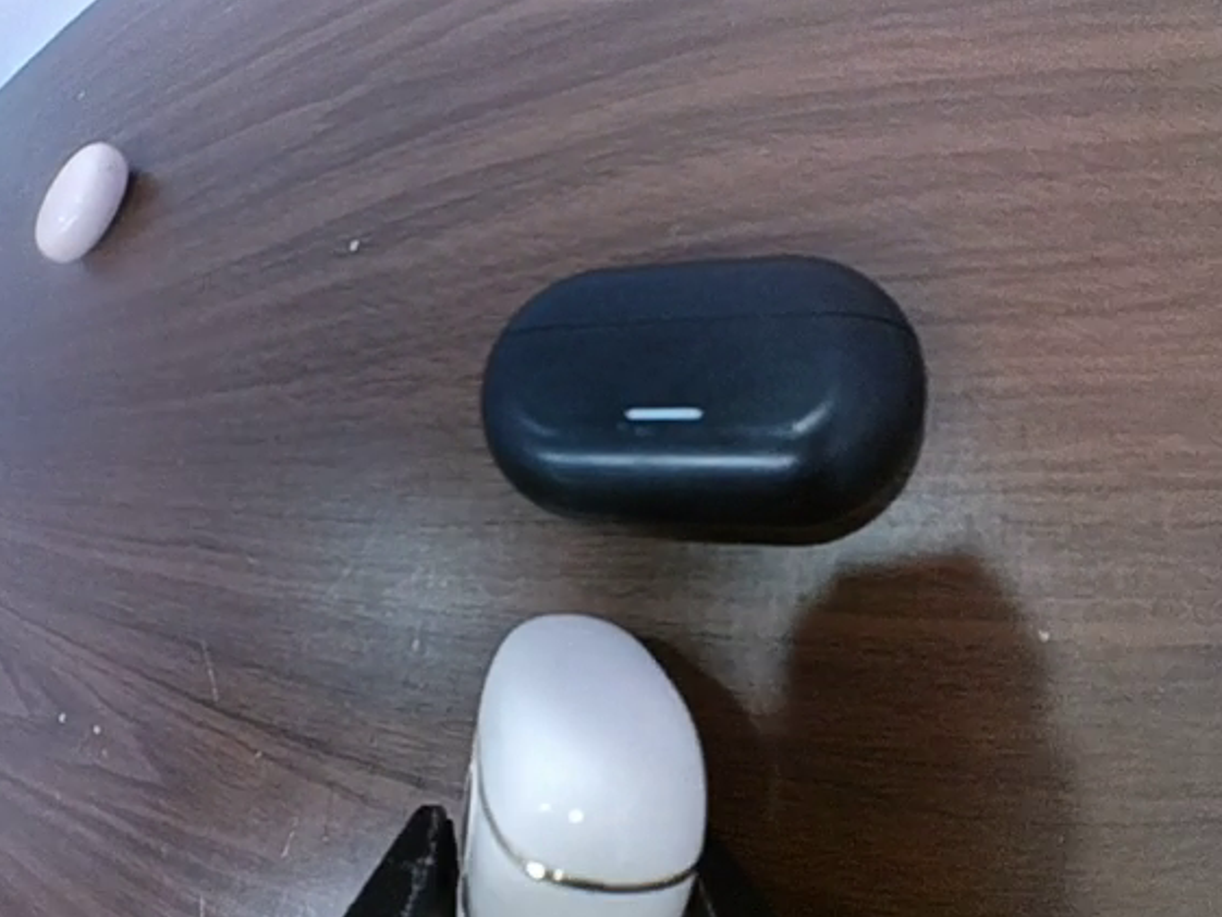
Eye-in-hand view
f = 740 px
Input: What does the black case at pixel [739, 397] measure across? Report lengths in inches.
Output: 1.5 in
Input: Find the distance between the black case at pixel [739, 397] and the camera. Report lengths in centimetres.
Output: 9.1 cm
